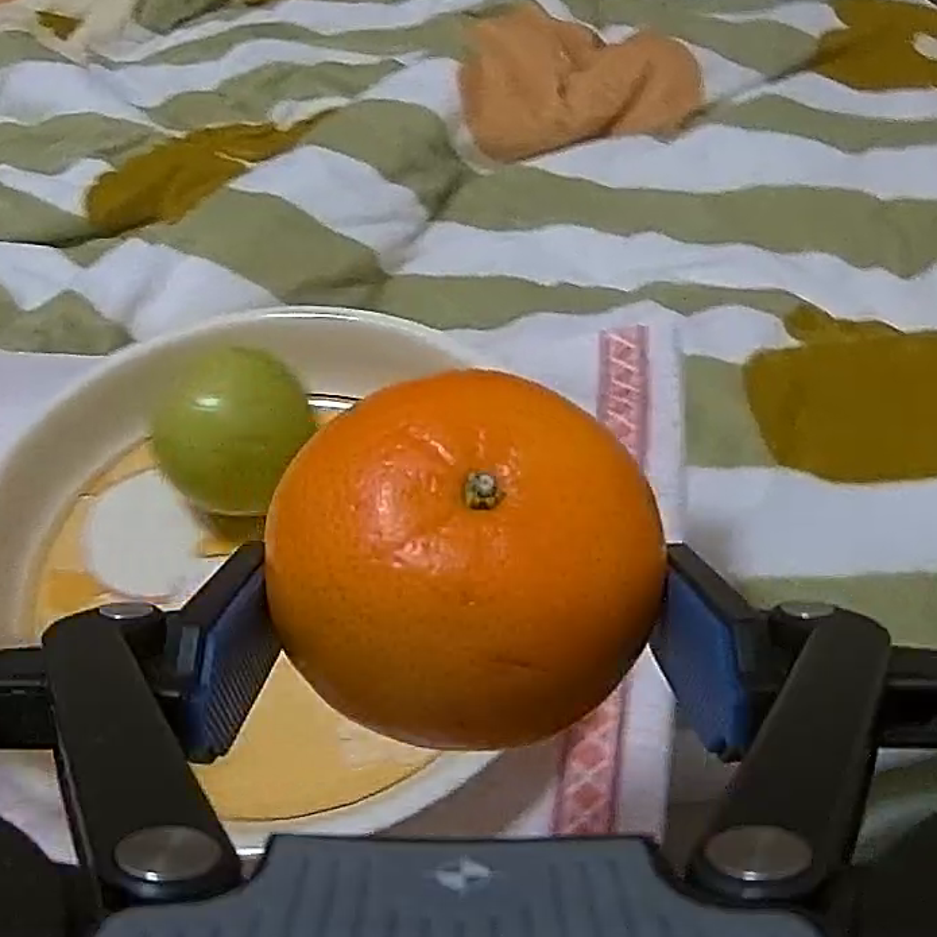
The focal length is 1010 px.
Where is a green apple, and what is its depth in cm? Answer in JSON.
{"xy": [231, 422], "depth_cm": 30.3}
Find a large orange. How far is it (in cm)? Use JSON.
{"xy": [463, 543], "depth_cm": 11.4}
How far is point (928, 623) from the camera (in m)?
0.41
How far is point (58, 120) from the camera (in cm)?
87.1
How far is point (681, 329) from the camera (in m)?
0.58
